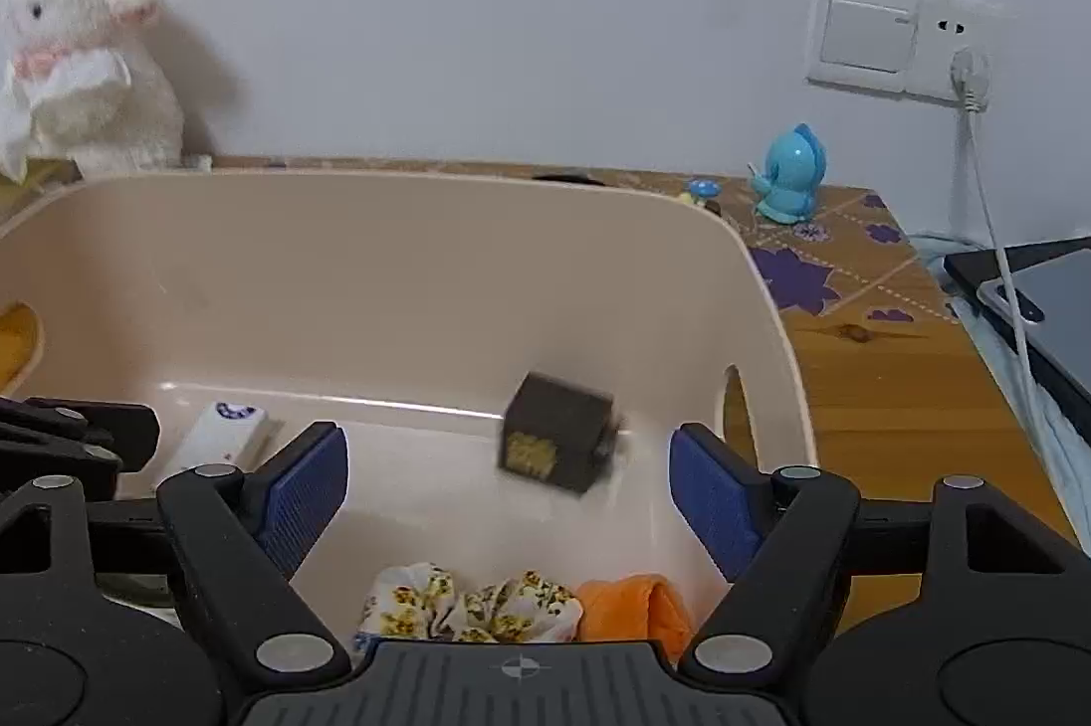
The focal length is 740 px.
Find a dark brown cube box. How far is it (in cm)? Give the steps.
Location: (559, 432)
Edges: (502, 417), (615, 452)
Size in pixels = √((615 - 502)² + (452 - 417)²) = 118 px
Real size ≈ 5.1 cm
Distance = focal length · real size / size in pixels = 740 · 5.1 / 118 = 32.0 cm
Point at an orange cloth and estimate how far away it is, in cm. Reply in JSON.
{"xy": [629, 608], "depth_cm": 23.1}
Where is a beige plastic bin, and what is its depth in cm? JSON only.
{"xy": [365, 213], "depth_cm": 30.5}
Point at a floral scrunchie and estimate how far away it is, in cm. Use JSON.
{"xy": [470, 603], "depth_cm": 23.8}
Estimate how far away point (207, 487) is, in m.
0.088
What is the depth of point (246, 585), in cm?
6.7
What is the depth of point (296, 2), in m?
0.552
